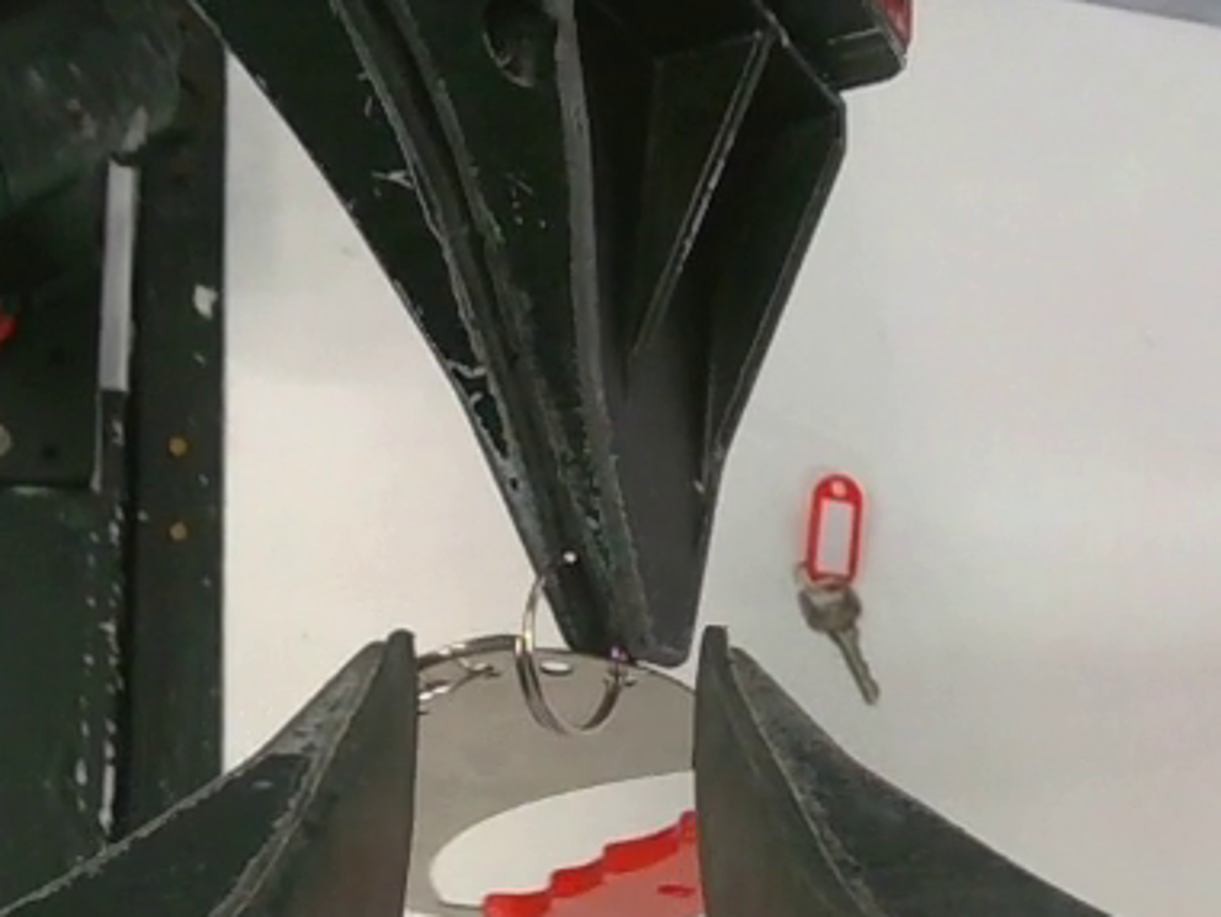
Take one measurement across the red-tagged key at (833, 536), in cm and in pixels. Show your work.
Physical size ≈ 4.5 cm
Opposite edges: (829, 580), (841, 475)
Size in pixels = sqrt((841 - 829)^2 + (580 - 475)^2) = 106 px
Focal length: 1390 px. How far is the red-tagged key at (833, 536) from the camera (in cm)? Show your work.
Depth = focal length * physical size / size in pixels = 1390 * 4.5 / 106 = 59.0 cm
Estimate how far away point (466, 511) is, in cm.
53.7
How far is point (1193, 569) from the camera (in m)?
0.630
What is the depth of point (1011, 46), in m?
0.766
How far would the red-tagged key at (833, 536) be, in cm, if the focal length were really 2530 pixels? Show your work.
Depth = focal length * physical size / size in pixels = 2530 * 4.5 / 106 = 107.4 cm
